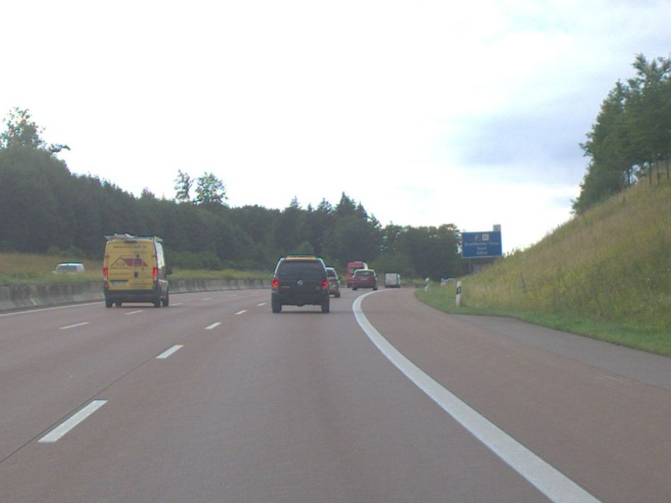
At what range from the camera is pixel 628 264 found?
71275 mm

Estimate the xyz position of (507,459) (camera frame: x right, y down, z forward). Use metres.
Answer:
(1.35, 1.62, 18.00)

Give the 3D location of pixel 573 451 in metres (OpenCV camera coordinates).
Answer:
(1.94, 1.62, 18.70)

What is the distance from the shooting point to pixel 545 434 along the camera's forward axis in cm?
2049

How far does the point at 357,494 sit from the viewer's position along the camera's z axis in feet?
49.7

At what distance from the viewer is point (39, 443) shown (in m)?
18.9

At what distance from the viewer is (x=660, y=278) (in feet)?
215

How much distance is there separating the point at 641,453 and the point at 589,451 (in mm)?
451

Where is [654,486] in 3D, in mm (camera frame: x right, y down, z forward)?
(2189, 1603, 15770)

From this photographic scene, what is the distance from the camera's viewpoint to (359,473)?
1668 cm

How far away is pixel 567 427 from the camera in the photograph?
2133cm

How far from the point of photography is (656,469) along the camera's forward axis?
1716 cm

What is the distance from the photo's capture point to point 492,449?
62.2 feet
